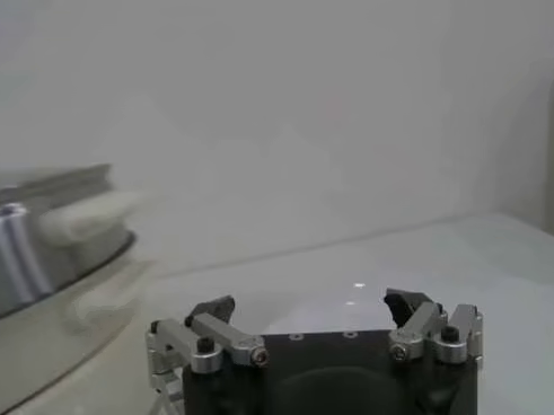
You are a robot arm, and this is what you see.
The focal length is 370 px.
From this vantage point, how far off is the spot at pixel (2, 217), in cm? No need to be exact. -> 23
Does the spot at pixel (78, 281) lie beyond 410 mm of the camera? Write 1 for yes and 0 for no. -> 0
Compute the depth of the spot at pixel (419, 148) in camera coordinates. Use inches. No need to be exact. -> 24
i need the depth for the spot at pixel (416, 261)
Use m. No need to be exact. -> 0.51
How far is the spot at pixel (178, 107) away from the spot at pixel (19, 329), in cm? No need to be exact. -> 47
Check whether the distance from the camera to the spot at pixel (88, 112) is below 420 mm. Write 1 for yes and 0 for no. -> 0
